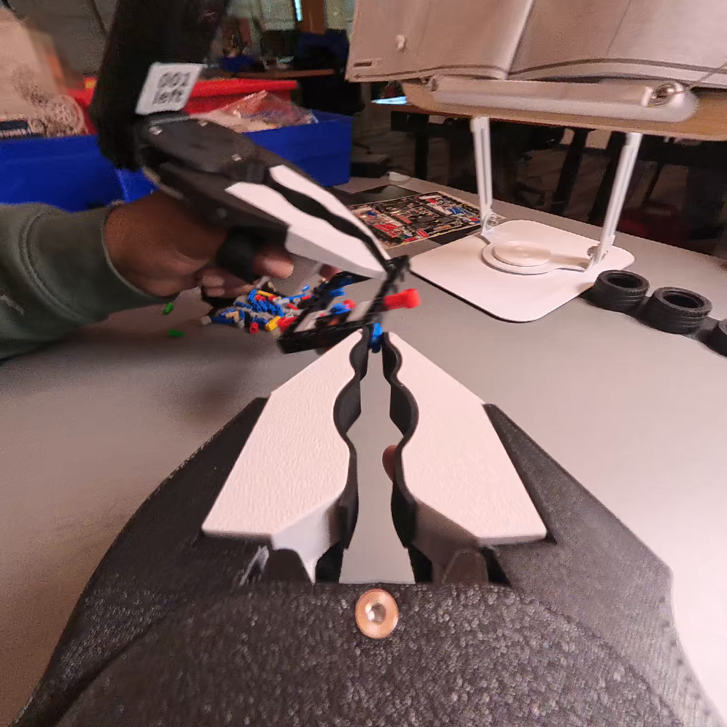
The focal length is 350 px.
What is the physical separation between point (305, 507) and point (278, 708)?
0.029 metres

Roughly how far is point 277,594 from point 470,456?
47mm

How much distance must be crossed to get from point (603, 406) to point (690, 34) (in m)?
0.224

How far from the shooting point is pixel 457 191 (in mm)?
615

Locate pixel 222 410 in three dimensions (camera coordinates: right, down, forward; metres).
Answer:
(-0.099, 0.033, 0.255)

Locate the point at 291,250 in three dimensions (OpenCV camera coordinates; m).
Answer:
(-0.042, -0.067, 0.215)

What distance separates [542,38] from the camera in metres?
0.257

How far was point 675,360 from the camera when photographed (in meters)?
0.264

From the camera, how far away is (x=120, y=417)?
25.5 centimetres

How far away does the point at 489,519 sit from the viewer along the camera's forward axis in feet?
0.213

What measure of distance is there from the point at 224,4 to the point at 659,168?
265.3cm

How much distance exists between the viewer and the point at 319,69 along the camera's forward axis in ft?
9.713

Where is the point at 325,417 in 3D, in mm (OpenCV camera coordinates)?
(-9, 14, 90)

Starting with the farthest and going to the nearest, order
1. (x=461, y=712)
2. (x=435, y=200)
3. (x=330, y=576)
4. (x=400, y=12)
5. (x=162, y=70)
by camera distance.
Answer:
(x=435, y=200) → (x=400, y=12) → (x=162, y=70) → (x=330, y=576) → (x=461, y=712)

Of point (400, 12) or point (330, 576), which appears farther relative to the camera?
point (400, 12)

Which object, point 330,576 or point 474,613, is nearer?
point 474,613

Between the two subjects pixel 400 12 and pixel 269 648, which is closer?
pixel 269 648

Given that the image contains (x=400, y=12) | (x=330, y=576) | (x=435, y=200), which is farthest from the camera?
(x=435, y=200)

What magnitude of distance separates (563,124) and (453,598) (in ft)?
1.146

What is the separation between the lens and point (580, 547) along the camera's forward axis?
0.196 ft

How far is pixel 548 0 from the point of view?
25.1 cm

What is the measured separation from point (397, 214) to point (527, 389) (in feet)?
1.262

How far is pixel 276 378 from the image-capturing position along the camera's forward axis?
0.276 meters
